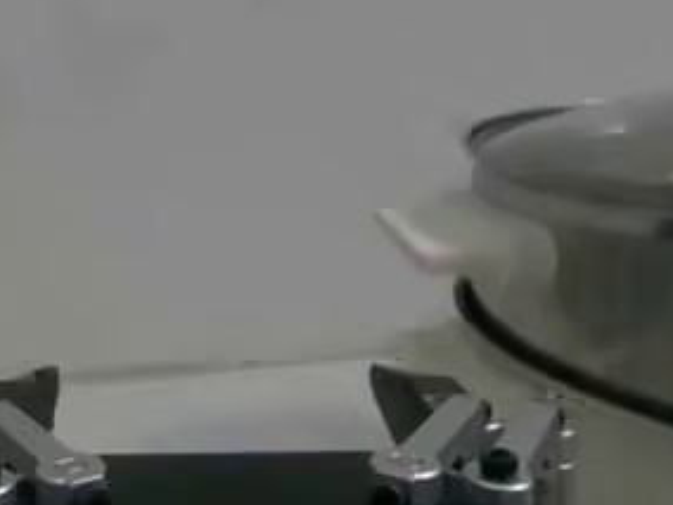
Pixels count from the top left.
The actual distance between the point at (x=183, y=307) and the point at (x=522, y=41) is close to 0.341 meters.
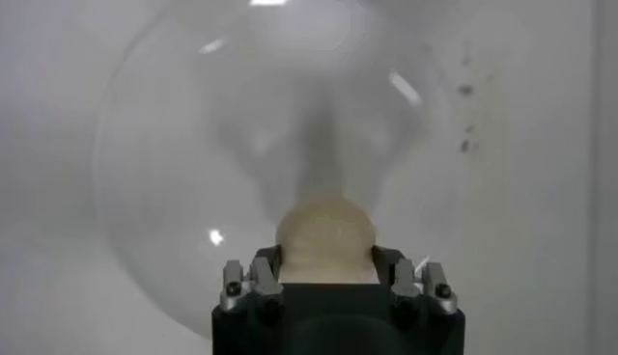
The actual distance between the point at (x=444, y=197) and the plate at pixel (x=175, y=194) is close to 0.243 meters.
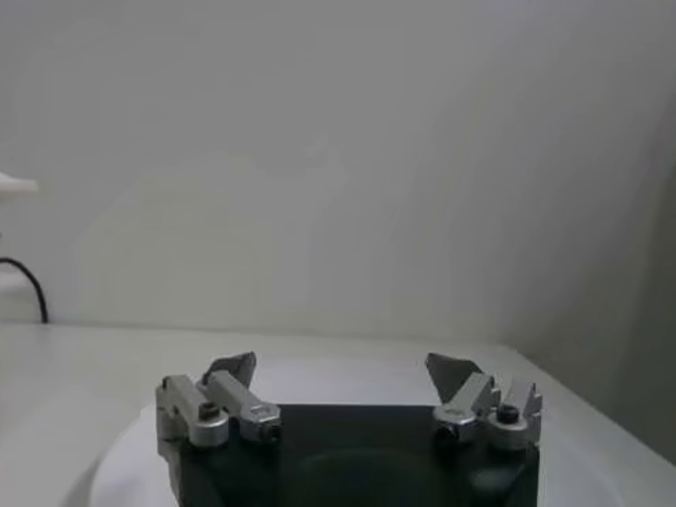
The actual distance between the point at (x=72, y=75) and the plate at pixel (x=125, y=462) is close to 0.490 meters.
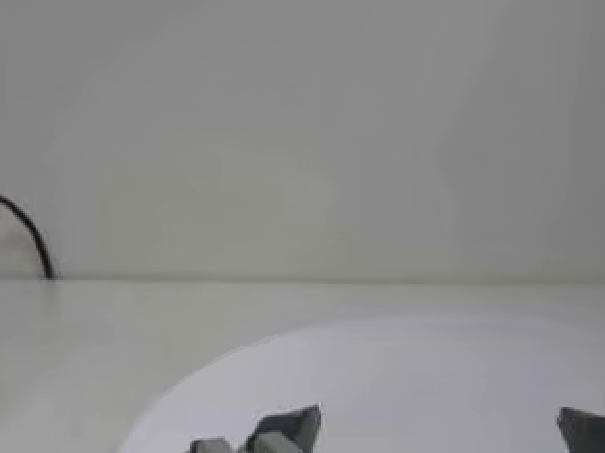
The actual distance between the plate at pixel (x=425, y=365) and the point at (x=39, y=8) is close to 0.466 meters.
